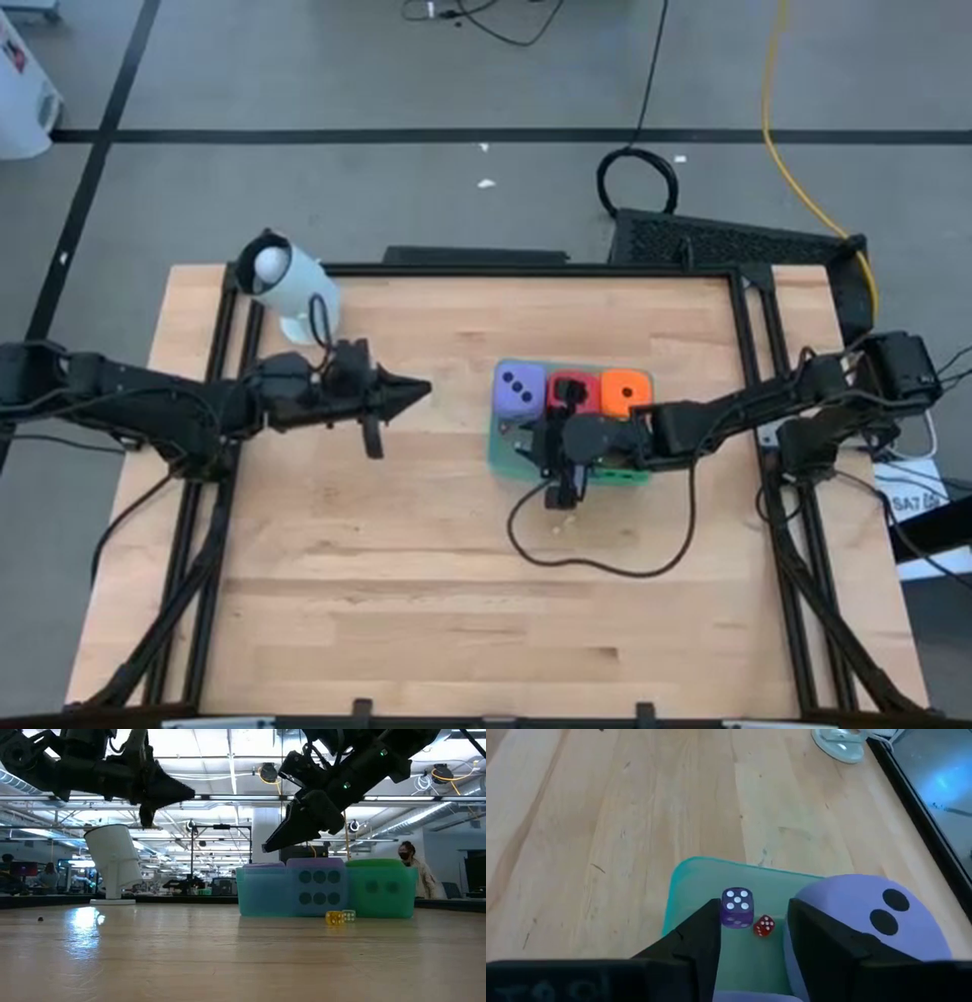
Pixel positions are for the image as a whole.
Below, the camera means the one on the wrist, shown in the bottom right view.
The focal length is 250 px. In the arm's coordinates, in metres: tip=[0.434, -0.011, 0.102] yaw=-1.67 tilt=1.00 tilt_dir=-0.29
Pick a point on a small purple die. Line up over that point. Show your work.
Small purple die: at (737, 907)
Where the gripper would land: (754, 906)
Error right in the picture ~ -0.010 m
Error up in the picture ~ -0.004 m
Picture right, in the arm's axes = (cos(yaw), sin(yaw)) = (cos(-1.67), sin(-1.67)) = (-0.099, -0.995)
Picture up, in the arm's axes = (-sin(yaw), cos(yaw)) = (0.995, -0.099)
Move = error right * picture right + error up * picture up = -0.010 * (-0.099, -0.995) + (-0.004) * (0.995, -0.099) = (-0.003, 0.010) m
New position = tip + move = (0.434, -0.011) + (-0.003, 0.010) = (0.431, -0.001) m
Distance to move = sqrt((-0.003)**2 + 0.010**2) = 0.010 m
Lined up already (within 0.02 m)? 0.010 < 0.02, so yes
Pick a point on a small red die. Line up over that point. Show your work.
Small red die: at (763, 925)
Where the gripper would land: (754, 906)
Error right in the picture ~ 0.041 m
Error up in the picture ~ 0.026 m (measured parallel to the ground, though from here the point appears below the landing spot)
Picture right, in the arm's axes = (cos(yaw), sin(yaw)) = (cos(-1.67), sin(-1.67)) = (-0.099, -0.995)
Picture up, in the arm's axes = (-sin(yaw), cos(yaw)) = (0.995, -0.099)
Move = error right * picture right + error up * picture up = 0.041 * (-0.099, -0.995) + 0.026 * (0.995, -0.099) = (0.022, -0.043) m
New position = tip + move = (0.434, -0.011) + (0.022, -0.043) = (0.456, -0.054) m
Distance to move = sqrt(0.022**2 + (-0.043)**2) = 0.048 m
Lined up already (within 0.02 m)? 0.048 >= 0.02, so no
